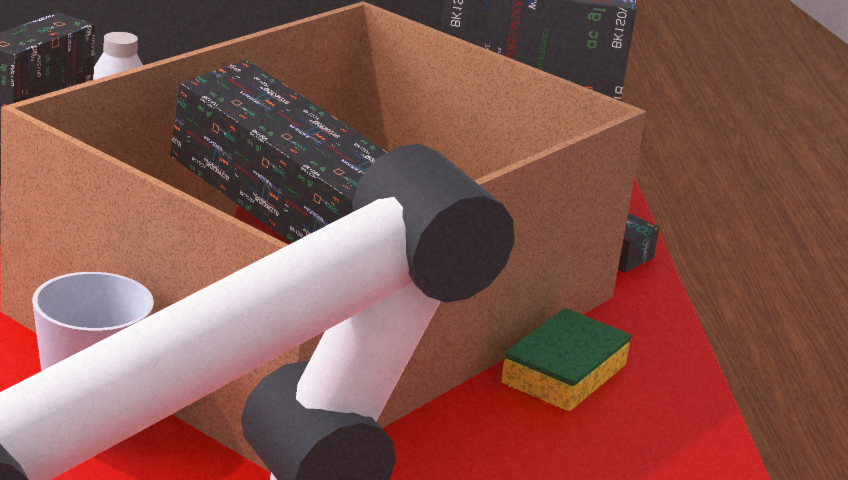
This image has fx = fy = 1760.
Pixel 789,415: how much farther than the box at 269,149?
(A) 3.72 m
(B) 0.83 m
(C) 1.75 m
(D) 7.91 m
(C) 1.75 m

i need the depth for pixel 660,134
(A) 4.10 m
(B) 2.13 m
(A) 4.10 m

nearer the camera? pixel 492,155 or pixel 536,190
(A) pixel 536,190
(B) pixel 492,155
(A) pixel 536,190

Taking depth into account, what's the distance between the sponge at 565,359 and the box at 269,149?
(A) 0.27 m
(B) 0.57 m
(A) 0.27 m

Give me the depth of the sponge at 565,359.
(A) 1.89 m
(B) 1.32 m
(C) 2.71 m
(B) 1.32 m

